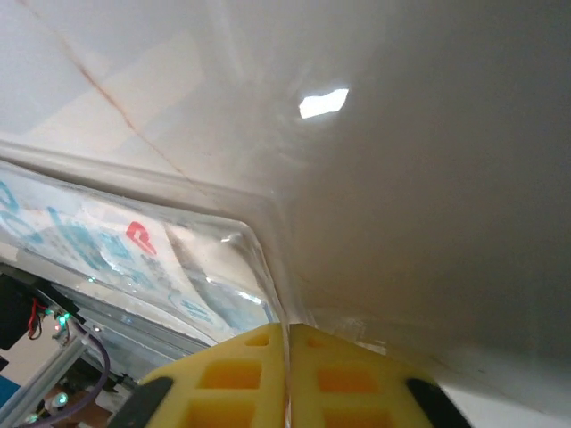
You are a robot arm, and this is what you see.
### is the spot at pixel x=268, y=236 further away than 130mm from cam
Reply YES or NO.
NO.

### is the spot at pixel x=132, y=196 further away than 40mm from cam
Reply YES or NO.
YES.

### is the spot at pixel x=301, y=319 further away than 200mm from cam
Reply YES or NO.
NO.

### is the spot at pixel x=94, y=283 further away than 300mm from cam
Reply YES or NO.
NO.

### is the spot at pixel x=111, y=191 further away than 50mm from cam
Reply YES or NO.
YES.

### is the spot at pixel x=446, y=347 further away than 50mm from cam
Reply YES or NO.
YES.

### What's the straight distance from the spot at pixel x=268, y=236 over to the spot at pixel x=132, y=196, in mm?
48mm.

### Give the depth of the spot at pixel x=231, y=229 relative to the camera. In mm, please.
85mm.

